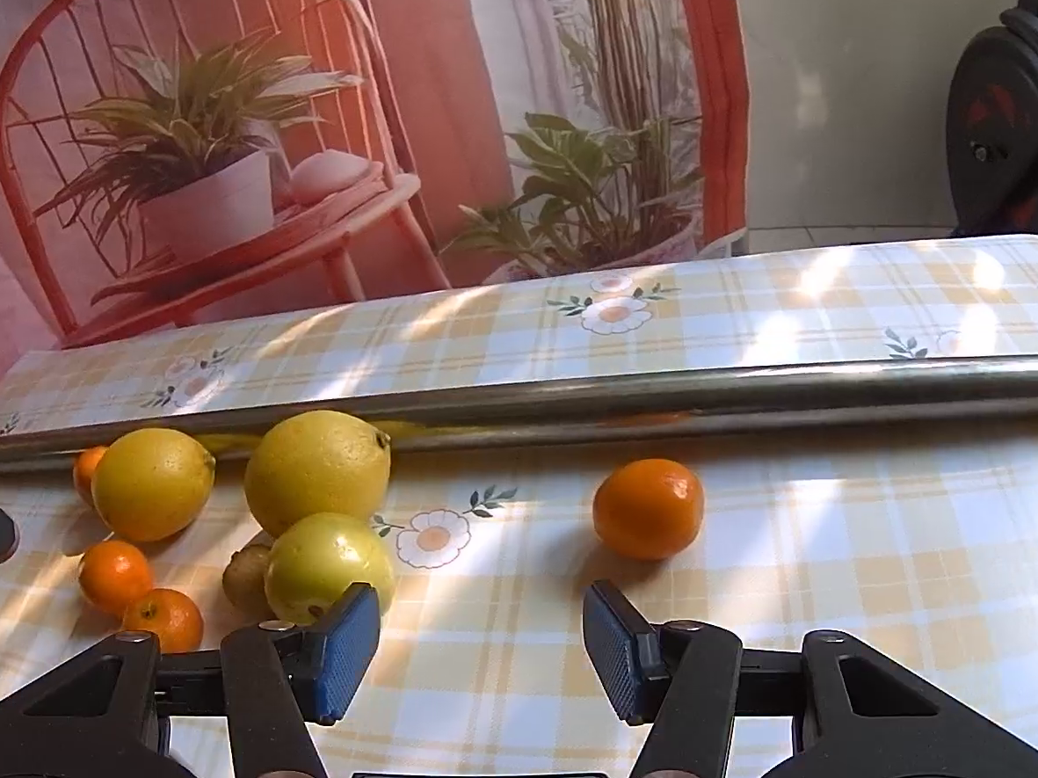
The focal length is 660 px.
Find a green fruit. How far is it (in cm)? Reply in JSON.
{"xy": [322, 555], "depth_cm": 21.7}
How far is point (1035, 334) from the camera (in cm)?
25.6
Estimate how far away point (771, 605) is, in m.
0.205
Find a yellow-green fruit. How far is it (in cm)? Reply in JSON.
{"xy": [150, 483], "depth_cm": 27.4}
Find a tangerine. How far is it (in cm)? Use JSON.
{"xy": [649, 507], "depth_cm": 21.6}
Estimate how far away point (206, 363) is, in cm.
42.0
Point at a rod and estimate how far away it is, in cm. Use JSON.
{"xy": [668, 403], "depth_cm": 25.6}
